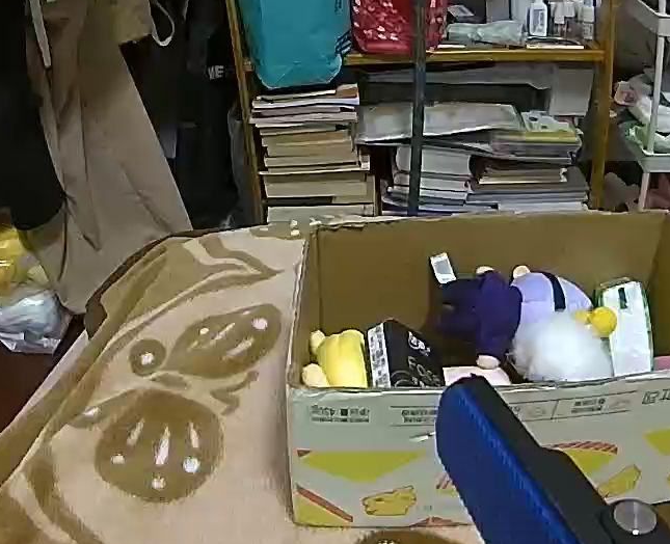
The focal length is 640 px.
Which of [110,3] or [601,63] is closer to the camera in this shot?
[110,3]

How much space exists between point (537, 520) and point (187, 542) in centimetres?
30.5

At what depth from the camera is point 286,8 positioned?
977 millimetres

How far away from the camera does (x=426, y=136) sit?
1.165m

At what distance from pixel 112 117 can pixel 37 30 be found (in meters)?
0.210

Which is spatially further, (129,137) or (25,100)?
(129,137)

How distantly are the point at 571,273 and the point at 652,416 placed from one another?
0.141 meters

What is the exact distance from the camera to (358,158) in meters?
1.172

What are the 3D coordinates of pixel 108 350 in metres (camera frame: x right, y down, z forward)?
(-0.182, 0.067, 0.499)

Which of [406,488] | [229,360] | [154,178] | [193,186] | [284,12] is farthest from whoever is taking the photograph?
[193,186]

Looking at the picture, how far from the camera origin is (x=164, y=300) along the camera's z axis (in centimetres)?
55.3

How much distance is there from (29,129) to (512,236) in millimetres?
828

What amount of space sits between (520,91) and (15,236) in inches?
38.40

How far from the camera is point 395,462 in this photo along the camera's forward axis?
29.8 centimetres

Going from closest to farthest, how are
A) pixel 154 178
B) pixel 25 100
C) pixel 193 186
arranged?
pixel 25 100 → pixel 154 178 → pixel 193 186

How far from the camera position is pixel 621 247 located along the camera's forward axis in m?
0.397

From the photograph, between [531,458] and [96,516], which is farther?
[96,516]

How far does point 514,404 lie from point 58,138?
956 mm

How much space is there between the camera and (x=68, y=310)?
114.0 cm

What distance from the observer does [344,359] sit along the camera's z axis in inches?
12.90

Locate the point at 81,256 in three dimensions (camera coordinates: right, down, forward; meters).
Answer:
(-0.465, -0.024, 1.120)

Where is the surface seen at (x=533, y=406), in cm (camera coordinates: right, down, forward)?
(9.0, 6.0, 27.5)

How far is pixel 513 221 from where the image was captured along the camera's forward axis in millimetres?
388
